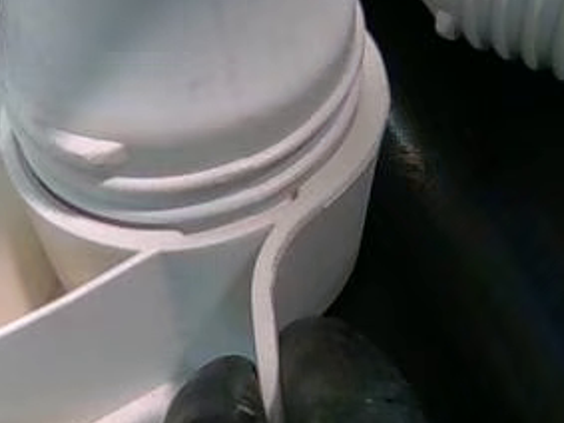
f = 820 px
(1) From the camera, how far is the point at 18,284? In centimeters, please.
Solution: It's roughly 13.3 centimeters from the lens.
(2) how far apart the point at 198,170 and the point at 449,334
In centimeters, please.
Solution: Straight line: 5.8 centimeters.
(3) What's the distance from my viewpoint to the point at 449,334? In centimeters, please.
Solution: Its depth is about 13.3 centimeters.
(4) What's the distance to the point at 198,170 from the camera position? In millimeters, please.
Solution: Estimated at 96 millimeters.
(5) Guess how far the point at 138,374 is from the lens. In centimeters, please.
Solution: Approximately 11.8 centimeters.
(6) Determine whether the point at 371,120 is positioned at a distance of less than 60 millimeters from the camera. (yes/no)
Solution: No
